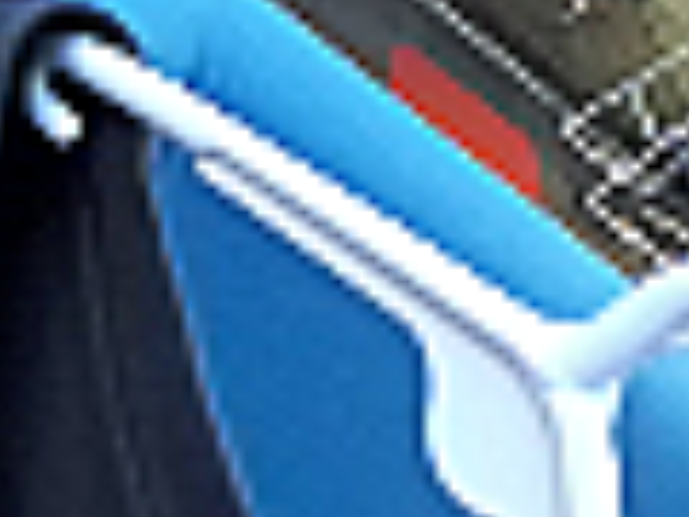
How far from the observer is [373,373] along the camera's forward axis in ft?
2.520

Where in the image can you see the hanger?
(545, 361)

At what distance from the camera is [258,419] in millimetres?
789

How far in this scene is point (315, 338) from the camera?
76.0cm

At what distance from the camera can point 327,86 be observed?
2.256 ft

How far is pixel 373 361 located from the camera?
2.505ft

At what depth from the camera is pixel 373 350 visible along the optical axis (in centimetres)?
76.0

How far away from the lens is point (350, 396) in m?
0.776

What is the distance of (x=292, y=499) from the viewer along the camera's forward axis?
32.17 inches
